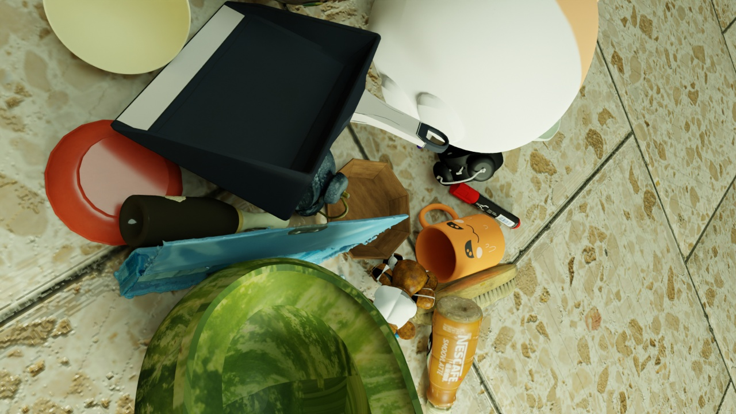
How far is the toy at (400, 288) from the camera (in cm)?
64.3
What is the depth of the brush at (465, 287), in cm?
72.8
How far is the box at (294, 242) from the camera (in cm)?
49.6
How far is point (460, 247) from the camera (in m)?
0.69
